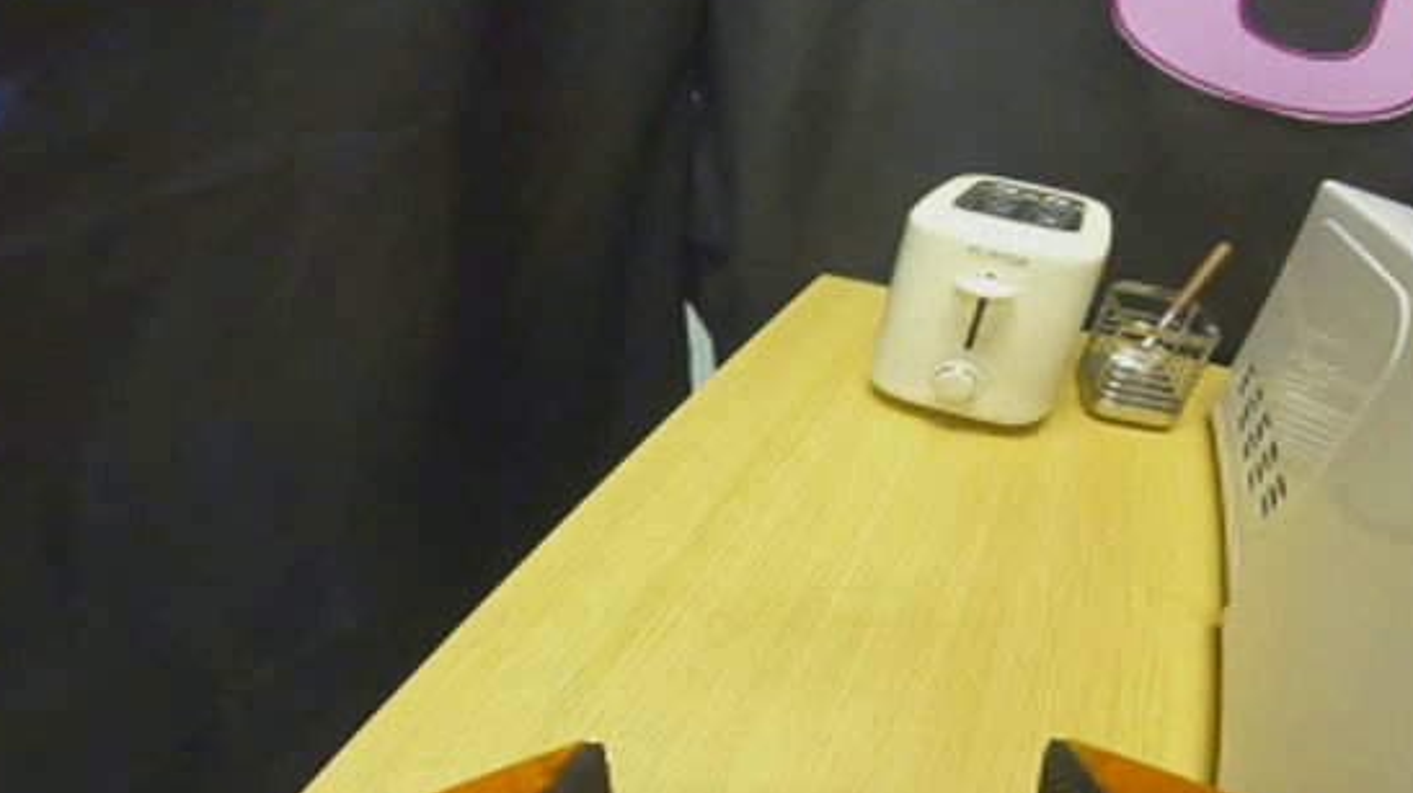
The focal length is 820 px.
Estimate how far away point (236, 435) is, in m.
0.374
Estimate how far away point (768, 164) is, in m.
0.668
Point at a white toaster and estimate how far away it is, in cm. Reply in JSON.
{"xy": [998, 269], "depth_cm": 45.7}
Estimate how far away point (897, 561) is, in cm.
41.2
